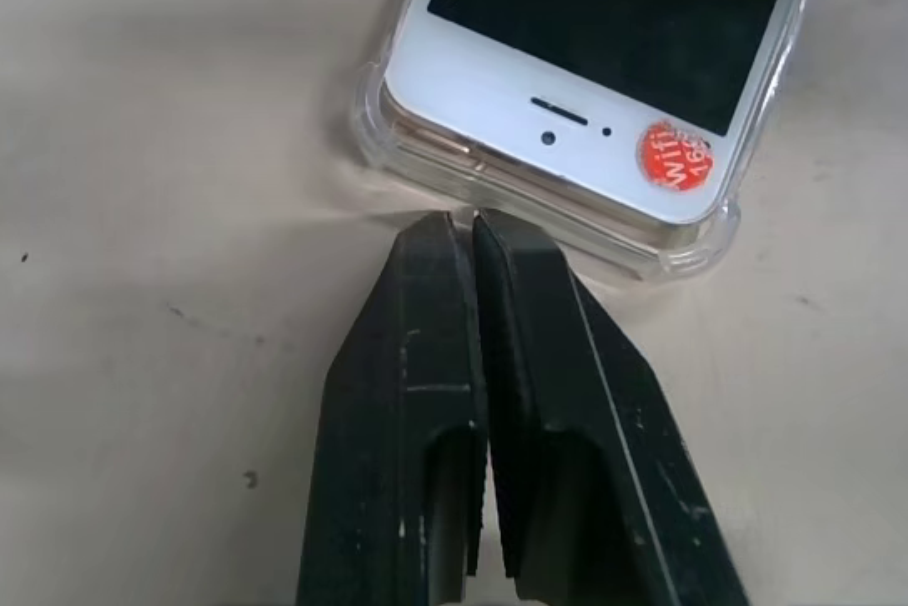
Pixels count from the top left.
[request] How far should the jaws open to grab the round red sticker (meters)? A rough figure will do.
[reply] 0.01m
